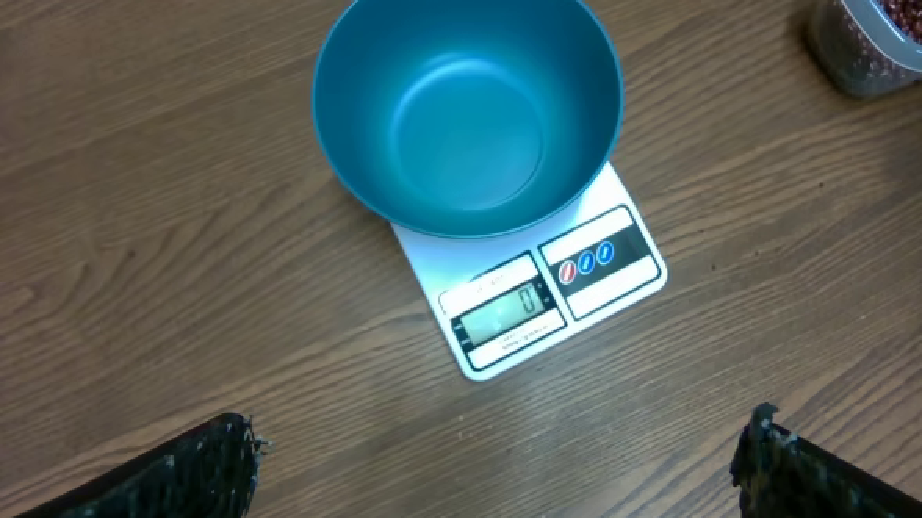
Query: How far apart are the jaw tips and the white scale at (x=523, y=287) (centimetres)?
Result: Roughly 24 centimetres.
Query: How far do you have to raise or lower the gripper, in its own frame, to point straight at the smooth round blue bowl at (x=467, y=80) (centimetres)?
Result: The up/down offset of the smooth round blue bowl at (x=467, y=80) from the tool axis, in the tool frame, is 3 centimetres up.
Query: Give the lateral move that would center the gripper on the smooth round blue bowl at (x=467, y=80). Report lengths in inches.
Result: Roughly 1 inch left for the smooth round blue bowl at (x=467, y=80).
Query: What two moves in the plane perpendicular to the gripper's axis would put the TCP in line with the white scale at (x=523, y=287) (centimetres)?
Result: To center the white scale at (x=523, y=287) on the tool axis, the gripper moves 1 centimetre right and 9 centimetres down.
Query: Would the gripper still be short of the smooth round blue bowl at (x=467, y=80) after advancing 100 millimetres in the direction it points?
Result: Yep.
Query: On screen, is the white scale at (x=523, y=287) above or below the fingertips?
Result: The white scale at (x=523, y=287) appears above the fingertips in the image.
